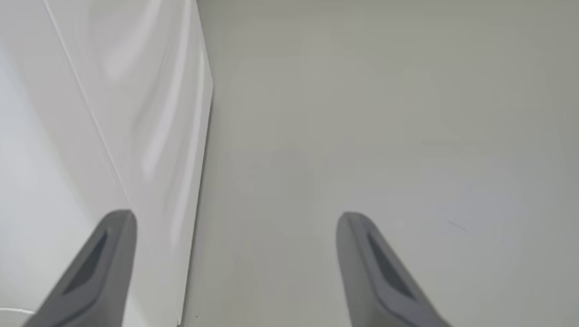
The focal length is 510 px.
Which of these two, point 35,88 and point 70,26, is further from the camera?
point 70,26

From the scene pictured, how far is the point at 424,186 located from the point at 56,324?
1.814ft

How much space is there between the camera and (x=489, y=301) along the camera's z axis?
1.572 ft

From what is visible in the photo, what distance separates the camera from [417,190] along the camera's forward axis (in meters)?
0.590

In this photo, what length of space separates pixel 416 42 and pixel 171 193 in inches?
19.91

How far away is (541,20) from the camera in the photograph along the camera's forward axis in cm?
82.5

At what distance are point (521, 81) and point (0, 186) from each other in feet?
2.173

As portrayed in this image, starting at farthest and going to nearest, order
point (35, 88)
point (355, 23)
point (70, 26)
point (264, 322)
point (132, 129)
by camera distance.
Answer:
1. point (355, 23)
2. point (264, 322)
3. point (132, 129)
4. point (70, 26)
5. point (35, 88)

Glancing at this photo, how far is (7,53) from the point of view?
214 millimetres

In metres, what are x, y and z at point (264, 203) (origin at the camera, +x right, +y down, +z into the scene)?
(-0.031, 0.048, 0.593)

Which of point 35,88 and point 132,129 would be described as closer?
point 35,88

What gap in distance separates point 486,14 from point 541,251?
0.473m

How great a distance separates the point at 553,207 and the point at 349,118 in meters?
0.259

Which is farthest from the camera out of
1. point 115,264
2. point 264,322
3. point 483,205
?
point 483,205

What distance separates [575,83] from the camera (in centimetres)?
70.5

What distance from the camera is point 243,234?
562mm

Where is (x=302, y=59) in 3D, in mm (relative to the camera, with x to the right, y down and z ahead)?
(17, -162, 810)

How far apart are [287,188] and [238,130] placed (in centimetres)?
13.6

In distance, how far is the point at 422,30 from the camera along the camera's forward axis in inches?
32.98

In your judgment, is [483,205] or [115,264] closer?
[115,264]

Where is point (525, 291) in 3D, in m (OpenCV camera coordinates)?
(0.212, 0.117, 0.485)

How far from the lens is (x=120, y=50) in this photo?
1.188 feet

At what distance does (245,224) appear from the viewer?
573 millimetres
